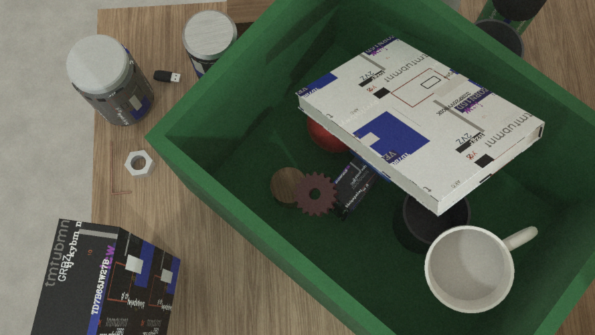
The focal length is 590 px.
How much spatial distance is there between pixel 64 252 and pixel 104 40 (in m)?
0.298

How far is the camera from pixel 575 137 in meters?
0.601

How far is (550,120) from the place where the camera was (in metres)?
0.609

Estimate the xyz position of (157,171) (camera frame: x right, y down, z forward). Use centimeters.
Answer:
(-18.6, 0.6, 78.7)

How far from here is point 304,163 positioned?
0.784 m

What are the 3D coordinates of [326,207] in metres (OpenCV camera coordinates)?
(0.032, 0.045, 0.662)

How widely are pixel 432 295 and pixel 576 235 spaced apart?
19.2 cm

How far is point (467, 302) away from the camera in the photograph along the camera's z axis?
631mm

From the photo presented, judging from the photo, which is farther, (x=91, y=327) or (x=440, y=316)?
(x=440, y=316)

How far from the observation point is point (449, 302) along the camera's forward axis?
0.597 metres

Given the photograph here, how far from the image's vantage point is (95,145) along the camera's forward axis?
0.797 metres

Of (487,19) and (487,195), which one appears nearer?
(487,19)

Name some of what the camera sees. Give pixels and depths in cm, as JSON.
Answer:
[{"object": "gear", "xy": [306, 194], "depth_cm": 67.0}, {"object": "nut", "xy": [134, 159], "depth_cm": 78.1}, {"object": "cylinder", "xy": [285, 186], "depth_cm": 74.0}, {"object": "jar", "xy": [109, 80], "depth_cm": 68.6}]

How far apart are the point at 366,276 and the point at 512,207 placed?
210mm

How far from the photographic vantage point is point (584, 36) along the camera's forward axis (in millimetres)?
829

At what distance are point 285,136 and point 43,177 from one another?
0.992 meters

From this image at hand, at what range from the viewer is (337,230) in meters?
0.760

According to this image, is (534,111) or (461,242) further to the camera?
(461,242)
